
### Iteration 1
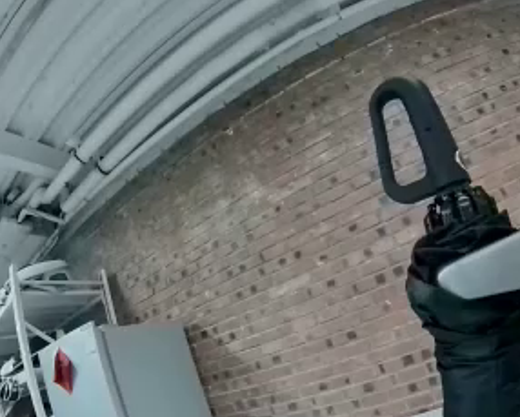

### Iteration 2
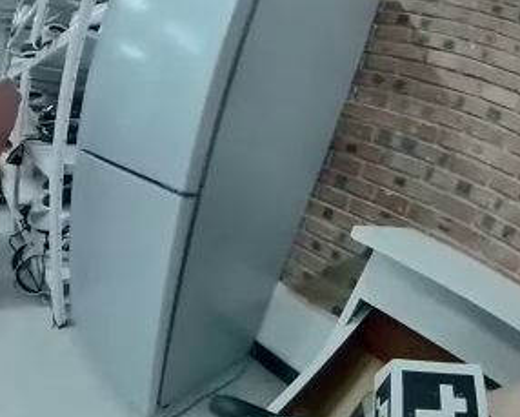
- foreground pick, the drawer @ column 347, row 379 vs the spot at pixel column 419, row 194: the drawer @ column 347, row 379
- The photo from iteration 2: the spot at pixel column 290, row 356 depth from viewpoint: 97.9cm
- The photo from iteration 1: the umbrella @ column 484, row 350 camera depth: 13.3cm
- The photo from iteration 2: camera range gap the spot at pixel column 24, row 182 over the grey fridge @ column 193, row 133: 106.5cm
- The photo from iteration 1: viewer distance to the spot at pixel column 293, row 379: 106.8cm
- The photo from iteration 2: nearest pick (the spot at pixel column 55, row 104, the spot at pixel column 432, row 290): the spot at pixel column 432, row 290
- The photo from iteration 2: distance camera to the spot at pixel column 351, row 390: 36.0cm
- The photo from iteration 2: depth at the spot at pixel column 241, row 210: 63.0cm
